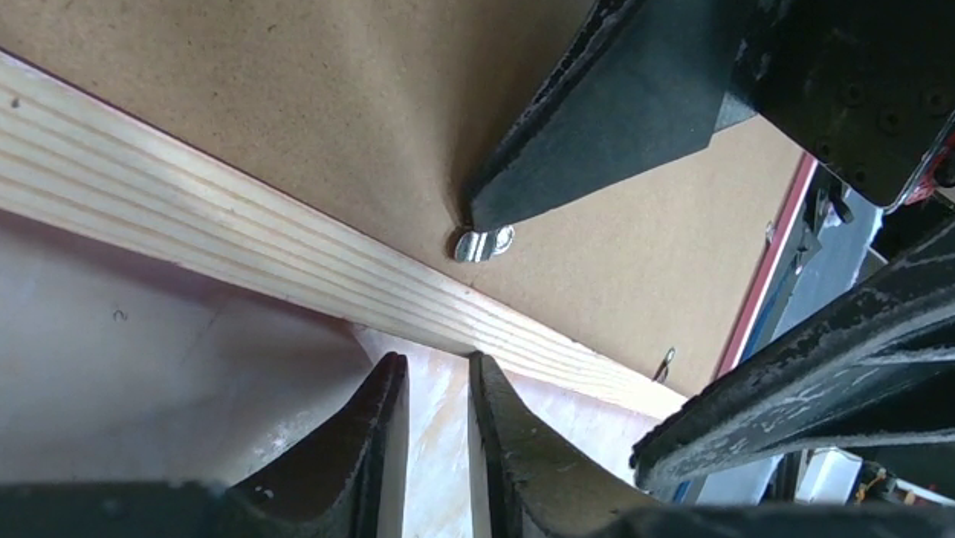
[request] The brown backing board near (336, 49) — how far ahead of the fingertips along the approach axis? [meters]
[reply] about 0.013 m
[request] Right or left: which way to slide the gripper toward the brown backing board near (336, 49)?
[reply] left
